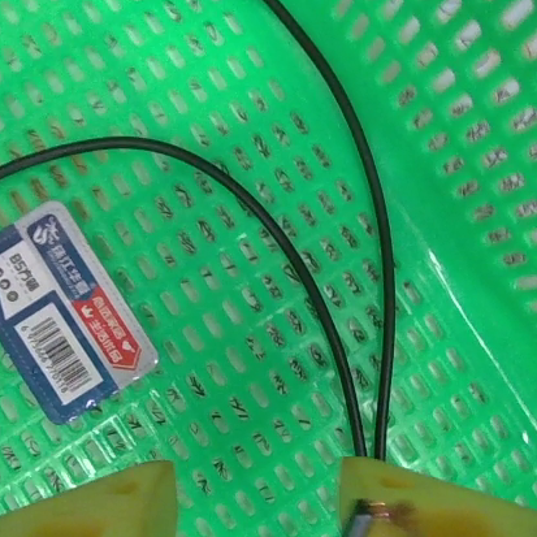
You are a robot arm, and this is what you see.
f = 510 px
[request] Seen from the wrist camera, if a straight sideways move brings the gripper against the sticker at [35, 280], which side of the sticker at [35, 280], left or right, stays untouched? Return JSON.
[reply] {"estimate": "left"}
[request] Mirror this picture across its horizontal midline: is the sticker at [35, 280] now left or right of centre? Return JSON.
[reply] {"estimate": "left"}
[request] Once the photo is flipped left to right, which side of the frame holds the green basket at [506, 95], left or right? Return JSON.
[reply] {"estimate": "left"}
